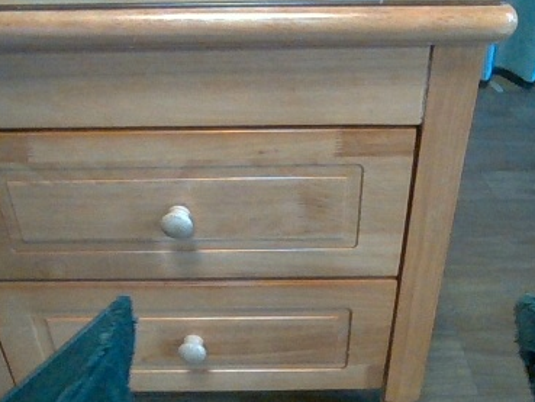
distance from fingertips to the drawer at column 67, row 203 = 40.3 cm
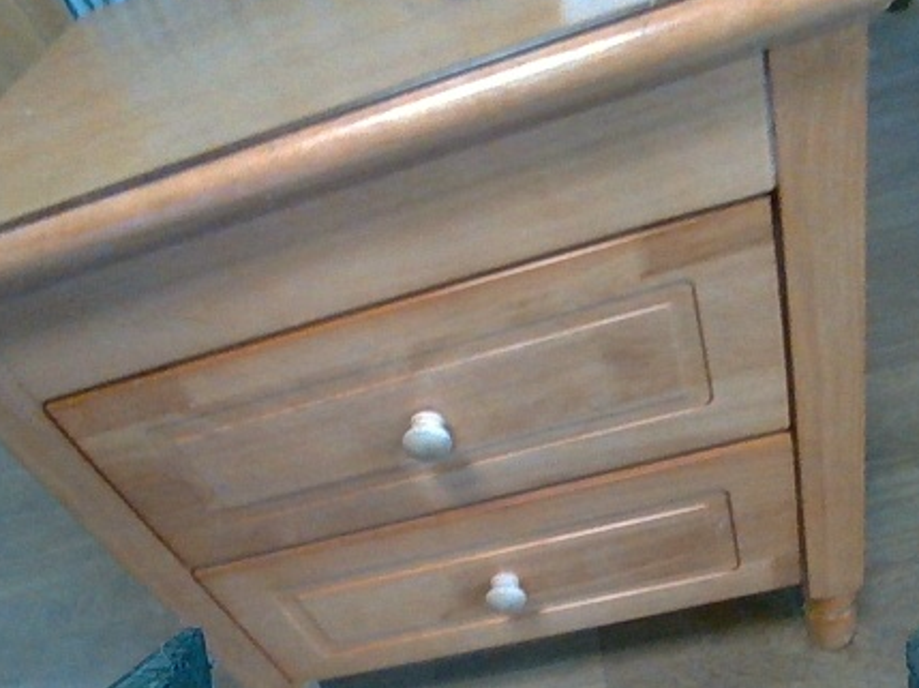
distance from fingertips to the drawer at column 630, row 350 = 33.9 cm
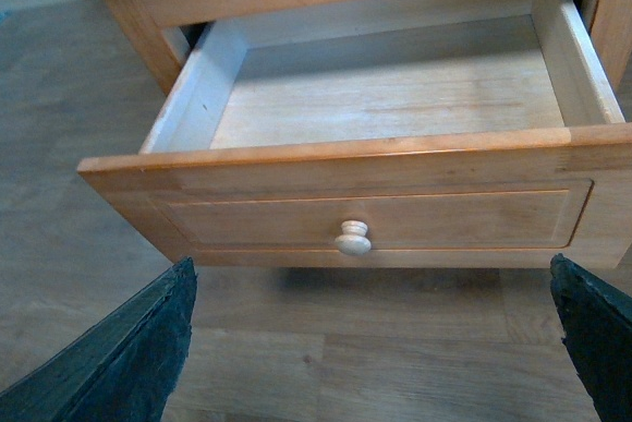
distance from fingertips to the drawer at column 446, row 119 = 32.1 cm
